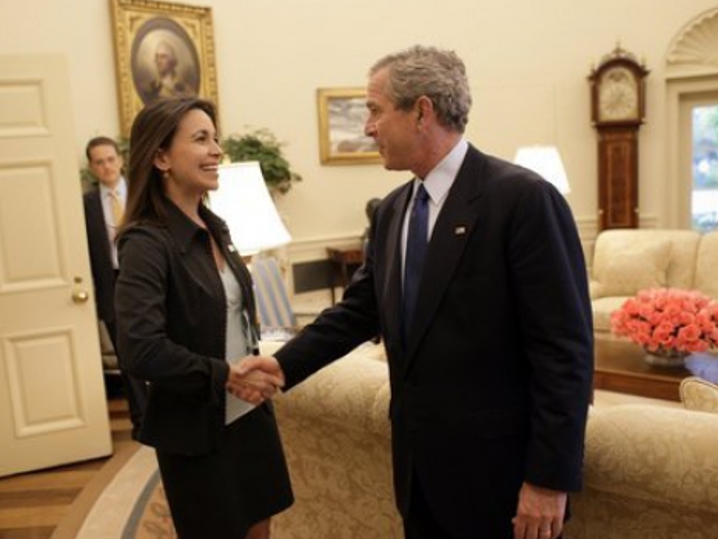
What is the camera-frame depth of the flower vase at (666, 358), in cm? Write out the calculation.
Edges: (643, 358), (686, 359)
Real size parallel to the image plane ≈ 21.9 cm
Apparent size = sqrt((686 - 643)^2 + (359 - 358)^2) = 43 px
Focal length ≈ 650 px
Distance from the camera = focal length * real size / apparent size = 650 * 21.9 / 43 = 331.0 cm
